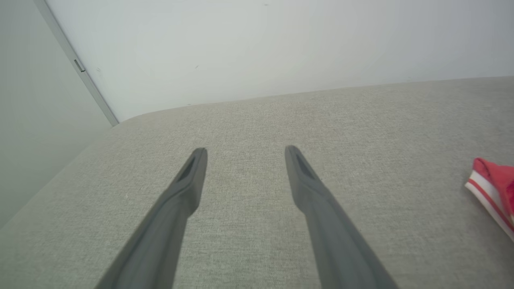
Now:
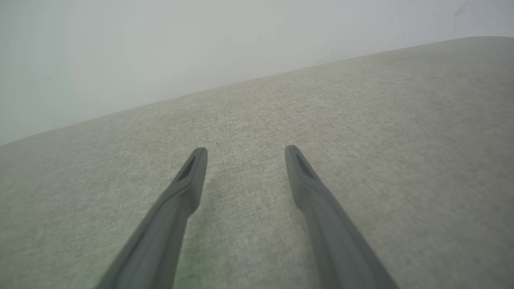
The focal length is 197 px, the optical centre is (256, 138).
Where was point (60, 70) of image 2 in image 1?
[209, 64]
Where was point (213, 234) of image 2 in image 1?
[338, 169]
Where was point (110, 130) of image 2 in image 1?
[258, 111]
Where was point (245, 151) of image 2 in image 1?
[352, 136]
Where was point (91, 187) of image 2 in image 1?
[264, 139]
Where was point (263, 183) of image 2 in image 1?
[364, 154]
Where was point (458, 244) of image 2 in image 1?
[470, 200]
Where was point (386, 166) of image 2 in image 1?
[442, 160]
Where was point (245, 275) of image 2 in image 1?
[355, 186]
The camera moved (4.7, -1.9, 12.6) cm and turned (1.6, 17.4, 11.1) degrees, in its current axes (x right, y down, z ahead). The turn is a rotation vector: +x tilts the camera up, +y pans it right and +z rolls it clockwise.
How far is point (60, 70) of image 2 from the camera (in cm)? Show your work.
In image 1: (209, 64)
Lens distortion: too large to triangulate
Depth by eye ≈ 35.1 cm
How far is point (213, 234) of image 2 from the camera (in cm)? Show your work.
In image 1: (338, 169)
Lens distortion: small
With the camera's turn undone = (338, 169) rotated by (-1.6, -17.4, -11.1) degrees = (279, 162)
Disparity in y = 162 - 234 = -72 px
Pixels from centre = 162 - 138 = 24 px
Depth = (focal length × move down - pixels from centre × move ahead) / disparity = (197 × (-1.9) - 24 × 12.6) / (-72) = (-374.3 - 302.4) / (-72) = -676.7 / (-72) = 9.4 cm
